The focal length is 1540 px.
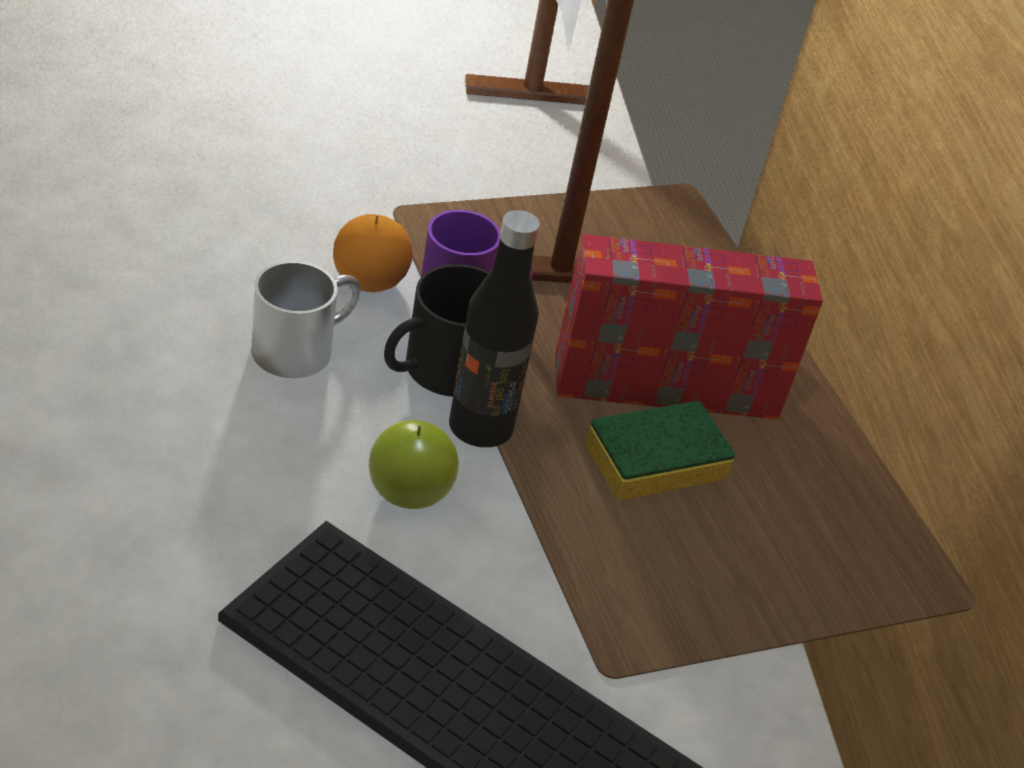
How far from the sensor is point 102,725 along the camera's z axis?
43.96 inches

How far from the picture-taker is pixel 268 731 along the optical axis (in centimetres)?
113.4

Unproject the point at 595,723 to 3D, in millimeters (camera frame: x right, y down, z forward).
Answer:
(63, 256, 1164)

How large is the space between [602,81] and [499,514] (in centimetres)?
41.2

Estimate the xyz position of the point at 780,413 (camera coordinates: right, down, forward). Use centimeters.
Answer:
(25.5, 2.8, 146.6)

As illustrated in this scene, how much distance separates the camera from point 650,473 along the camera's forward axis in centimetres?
134.8

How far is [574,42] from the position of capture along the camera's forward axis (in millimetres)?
1945

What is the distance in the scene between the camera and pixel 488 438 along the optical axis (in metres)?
1.38

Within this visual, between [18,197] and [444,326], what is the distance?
48.8 centimetres

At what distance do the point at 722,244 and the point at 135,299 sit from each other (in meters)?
0.62

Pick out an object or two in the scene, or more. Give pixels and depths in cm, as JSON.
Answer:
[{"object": "bottle", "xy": [497, 340], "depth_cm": 129.8}, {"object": "box", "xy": [685, 326], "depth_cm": 139.1}]

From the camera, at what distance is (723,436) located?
1.39 m

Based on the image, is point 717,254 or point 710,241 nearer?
point 717,254

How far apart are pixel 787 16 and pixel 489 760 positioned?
276.7cm

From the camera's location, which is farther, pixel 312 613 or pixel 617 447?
pixel 617 447

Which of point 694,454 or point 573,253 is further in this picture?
point 573,253

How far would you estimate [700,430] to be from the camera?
4.576ft

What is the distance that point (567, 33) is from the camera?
152.1 cm
